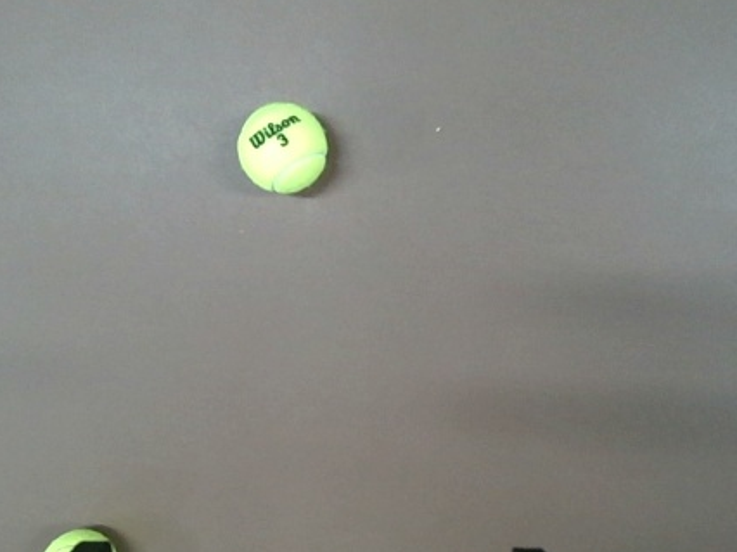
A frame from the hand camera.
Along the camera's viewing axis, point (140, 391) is 24 inches out.
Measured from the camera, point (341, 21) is 22 inches away.
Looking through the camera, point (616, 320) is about 22 inches away.
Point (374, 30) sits 22 inches from the camera.
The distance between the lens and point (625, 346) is 22 inches.
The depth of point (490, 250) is 22 inches.
